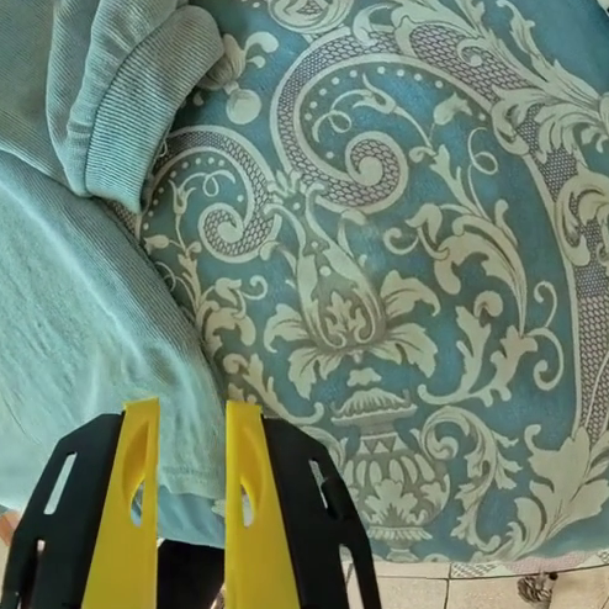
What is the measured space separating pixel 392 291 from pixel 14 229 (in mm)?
311

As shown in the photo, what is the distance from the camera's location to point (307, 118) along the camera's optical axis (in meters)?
0.179

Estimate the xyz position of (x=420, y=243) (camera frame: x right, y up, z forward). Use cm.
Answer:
(5.9, 3.2, 17.8)

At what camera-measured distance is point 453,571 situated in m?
0.905

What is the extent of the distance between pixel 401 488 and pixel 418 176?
7.07 inches

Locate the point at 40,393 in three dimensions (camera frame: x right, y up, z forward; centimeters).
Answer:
(-28.3, -8.2, 29.1)

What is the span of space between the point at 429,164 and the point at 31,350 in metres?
0.370

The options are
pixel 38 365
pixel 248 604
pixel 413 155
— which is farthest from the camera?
pixel 38 365

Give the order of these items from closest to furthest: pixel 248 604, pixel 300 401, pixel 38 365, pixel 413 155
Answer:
pixel 248 604
pixel 413 155
pixel 300 401
pixel 38 365

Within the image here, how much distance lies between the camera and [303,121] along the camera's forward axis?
7.06 inches

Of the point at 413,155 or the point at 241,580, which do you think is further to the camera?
the point at 413,155

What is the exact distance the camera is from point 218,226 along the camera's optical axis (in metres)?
0.205

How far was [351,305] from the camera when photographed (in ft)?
0.640

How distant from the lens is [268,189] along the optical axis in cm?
19.2

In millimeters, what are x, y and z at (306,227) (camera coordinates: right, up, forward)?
(2, 42, 194)

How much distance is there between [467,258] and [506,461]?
0.117 metres

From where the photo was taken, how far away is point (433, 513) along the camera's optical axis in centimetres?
20.0

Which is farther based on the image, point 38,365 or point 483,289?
point 38,365

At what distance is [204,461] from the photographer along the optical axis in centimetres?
21.9

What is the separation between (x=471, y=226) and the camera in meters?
0.170

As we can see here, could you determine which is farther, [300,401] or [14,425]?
[14,425]

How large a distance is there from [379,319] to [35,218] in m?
0.248

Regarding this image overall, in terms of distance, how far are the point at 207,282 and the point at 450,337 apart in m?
0.144
